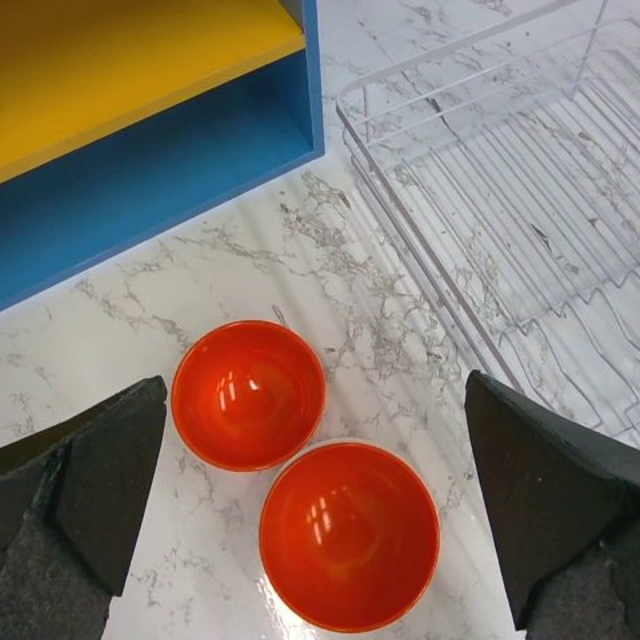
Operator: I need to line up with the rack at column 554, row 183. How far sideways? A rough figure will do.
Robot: right by 9 inches
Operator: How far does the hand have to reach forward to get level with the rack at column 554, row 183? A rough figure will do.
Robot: 13 inches
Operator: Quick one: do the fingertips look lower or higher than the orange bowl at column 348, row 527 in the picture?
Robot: higher
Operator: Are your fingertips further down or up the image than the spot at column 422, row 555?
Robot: up
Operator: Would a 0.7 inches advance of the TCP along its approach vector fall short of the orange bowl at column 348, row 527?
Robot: yes
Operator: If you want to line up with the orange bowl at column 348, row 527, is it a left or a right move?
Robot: right
